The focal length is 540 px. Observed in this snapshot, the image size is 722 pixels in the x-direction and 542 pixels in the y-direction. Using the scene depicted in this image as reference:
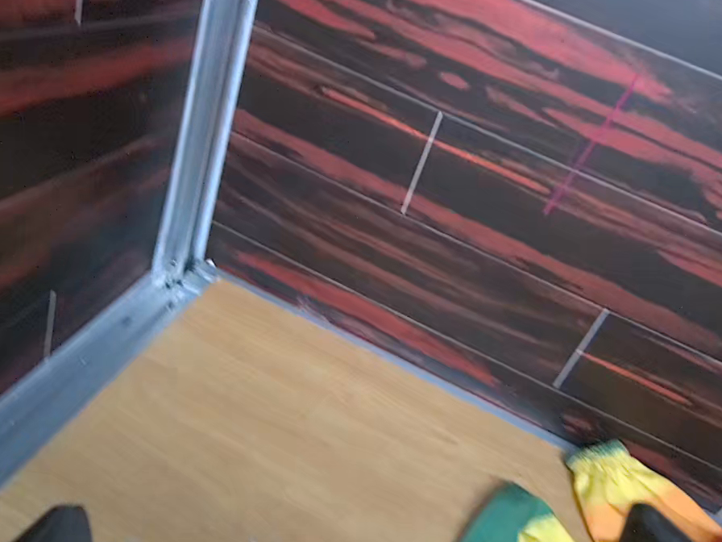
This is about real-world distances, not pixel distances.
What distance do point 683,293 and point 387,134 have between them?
0.318m

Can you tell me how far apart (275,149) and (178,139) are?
10.7 centimetres

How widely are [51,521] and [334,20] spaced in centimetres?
50.5

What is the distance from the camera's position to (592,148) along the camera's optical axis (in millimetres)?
495

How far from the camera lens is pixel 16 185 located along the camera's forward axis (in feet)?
1.240

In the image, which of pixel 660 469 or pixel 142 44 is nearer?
pixel 142 44

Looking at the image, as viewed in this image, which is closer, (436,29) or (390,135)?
(436,29)

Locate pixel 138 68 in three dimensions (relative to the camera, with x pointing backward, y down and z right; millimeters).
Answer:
(-455, -165, -194)

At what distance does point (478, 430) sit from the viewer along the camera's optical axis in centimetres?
58.8

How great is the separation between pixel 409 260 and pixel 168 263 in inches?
11.60

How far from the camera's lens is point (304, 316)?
663mm

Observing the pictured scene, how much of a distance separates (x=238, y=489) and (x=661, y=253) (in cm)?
42.8

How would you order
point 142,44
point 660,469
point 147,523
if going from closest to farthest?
point 147,523, point 142,44, point 660,469

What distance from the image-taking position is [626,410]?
60.7 centimetres

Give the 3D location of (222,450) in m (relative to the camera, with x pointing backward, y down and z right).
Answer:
(-0.461, 0.139, -0.116)

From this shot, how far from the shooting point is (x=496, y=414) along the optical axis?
0.621 meters

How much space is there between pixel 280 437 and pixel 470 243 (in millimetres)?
261

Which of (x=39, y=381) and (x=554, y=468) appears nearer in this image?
(x=39, y=381)

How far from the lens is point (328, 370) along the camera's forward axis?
1.902 feet

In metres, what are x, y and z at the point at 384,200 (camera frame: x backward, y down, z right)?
(-0.577, -0.072, 0.026)

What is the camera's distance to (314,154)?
578mm

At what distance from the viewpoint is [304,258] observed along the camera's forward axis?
63.8 centimetres

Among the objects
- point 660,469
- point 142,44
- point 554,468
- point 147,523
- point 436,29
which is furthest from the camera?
point 660,469
